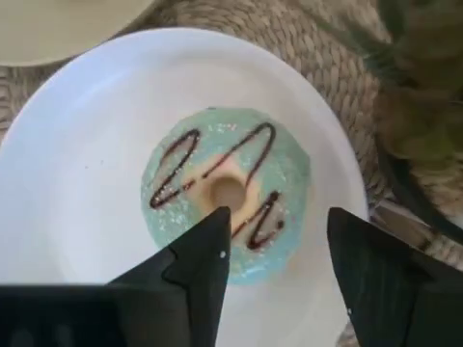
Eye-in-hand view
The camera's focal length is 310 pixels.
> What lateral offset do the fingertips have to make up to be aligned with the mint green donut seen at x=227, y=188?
Left 0.023 metres.
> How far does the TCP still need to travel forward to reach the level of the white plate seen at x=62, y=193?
About 0.071 metres.
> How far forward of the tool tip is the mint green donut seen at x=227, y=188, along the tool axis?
About 0.039 metres.
